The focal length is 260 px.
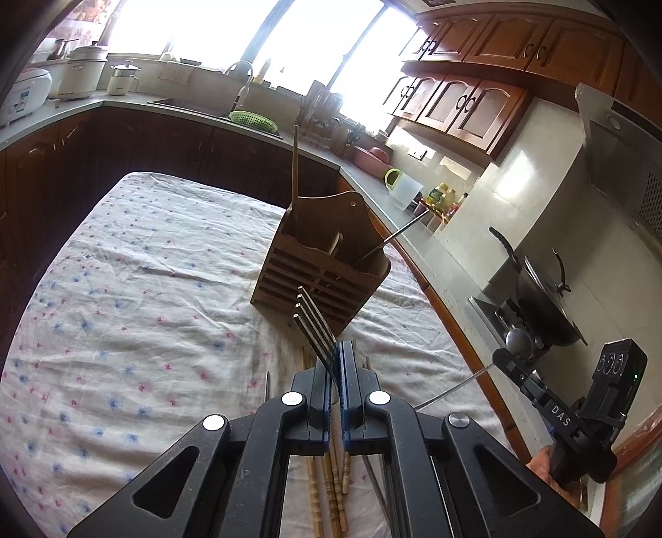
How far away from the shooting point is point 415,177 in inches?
68.42

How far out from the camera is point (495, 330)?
23.51 inches

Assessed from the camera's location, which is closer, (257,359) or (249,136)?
(257,359)

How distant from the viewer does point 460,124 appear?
1.03m

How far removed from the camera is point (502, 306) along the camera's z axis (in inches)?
28.50

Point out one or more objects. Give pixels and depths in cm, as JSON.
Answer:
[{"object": "wok", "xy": [542, 302], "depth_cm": 55.7}, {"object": "metal fork", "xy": [315, 327], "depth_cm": 10.1}, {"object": "cloth-covered table", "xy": [124, 290], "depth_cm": 25.5}, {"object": "slatted wooden utensil holder", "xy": [319, 269], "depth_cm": 33.5}]

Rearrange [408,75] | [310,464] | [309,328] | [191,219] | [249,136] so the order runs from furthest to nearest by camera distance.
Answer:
[408,75] → [249,136] → [191,219] → [310,464] → [309,328]

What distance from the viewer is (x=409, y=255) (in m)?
0.81

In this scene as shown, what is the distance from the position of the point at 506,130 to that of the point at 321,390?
1.22 metres

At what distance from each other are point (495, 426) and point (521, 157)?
0.98 metres

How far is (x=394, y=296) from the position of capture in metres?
0.58

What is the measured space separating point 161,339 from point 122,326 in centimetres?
5.5

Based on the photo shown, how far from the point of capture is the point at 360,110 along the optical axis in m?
1.78

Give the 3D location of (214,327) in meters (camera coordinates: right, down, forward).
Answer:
(-0.150, 0.056, 0.299)

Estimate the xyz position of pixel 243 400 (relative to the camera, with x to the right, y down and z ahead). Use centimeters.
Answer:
(-9.8, 12.9, 25.1)

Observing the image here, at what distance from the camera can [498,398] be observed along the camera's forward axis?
40.0 cm

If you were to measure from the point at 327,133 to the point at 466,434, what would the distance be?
6.359ft

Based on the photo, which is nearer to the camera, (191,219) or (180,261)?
(180,261)
